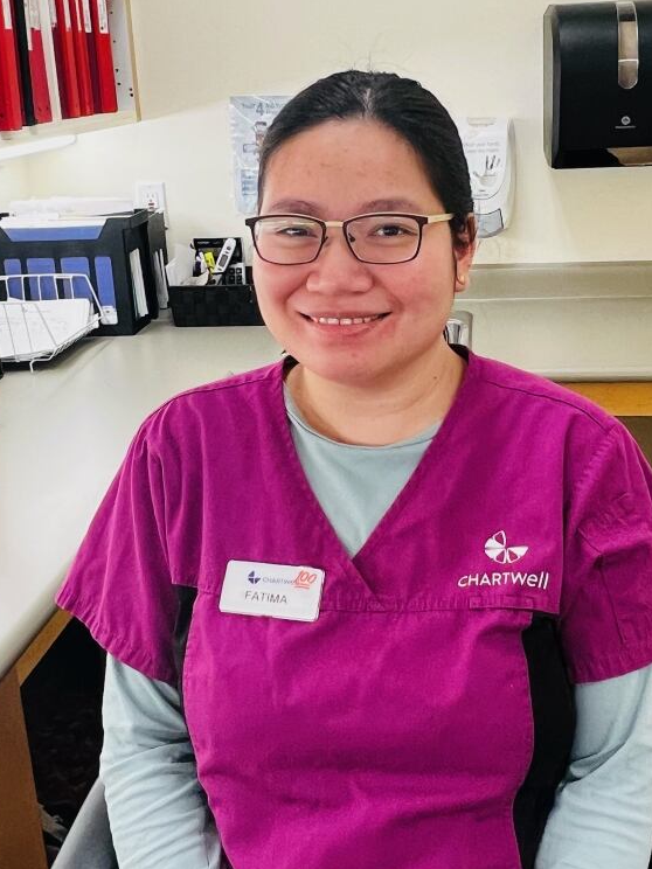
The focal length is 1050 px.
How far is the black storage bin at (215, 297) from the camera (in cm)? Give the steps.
Edges: (168, 297), (256, 297)
True size ≈ 20.7 cm
Apparent size = 256 - 168 = 88 px
Distance = focal length · true size / apparent size = 1050 · 20.7 / 88 = 247.0 cm
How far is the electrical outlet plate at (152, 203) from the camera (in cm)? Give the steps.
Edges: (161, 181), (166, 228)
True size ≈ 11.7 cm
Apparent size = √((166 - 161)² + (228 - 181)²) = 47 px
Distance = focal length · true size / apparent size = 1050 · 11.7 / 47 = 261.4 cm
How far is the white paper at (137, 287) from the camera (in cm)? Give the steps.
Edges: (132, 250), (143, 317)
True size ≈ 16.0 cm
Apparent size = √((143 - 132)² + (317 - 250)²) = 68 px
Distance = focal length · true size / apparent size = 1050 · 16.0 / 68 = 247.1 cm
